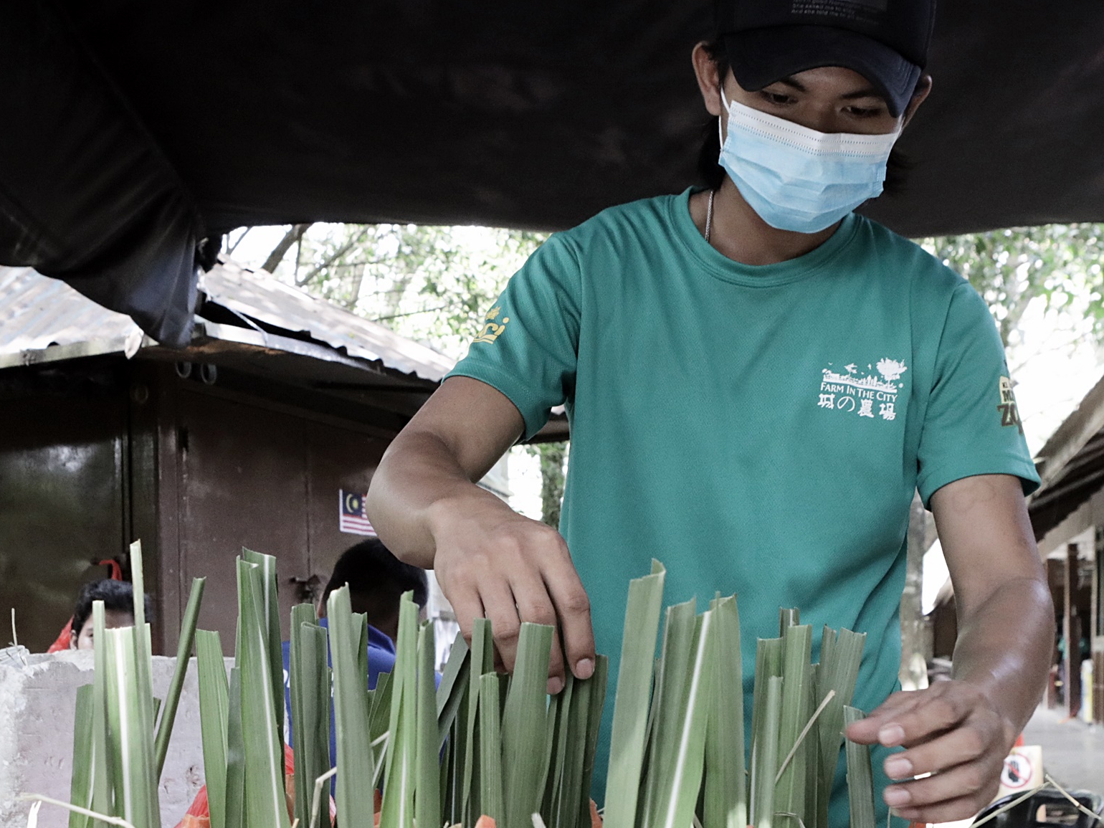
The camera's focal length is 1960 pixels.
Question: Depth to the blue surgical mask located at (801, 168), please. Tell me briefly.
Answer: Roughly 1.56 m from the viewpoint.

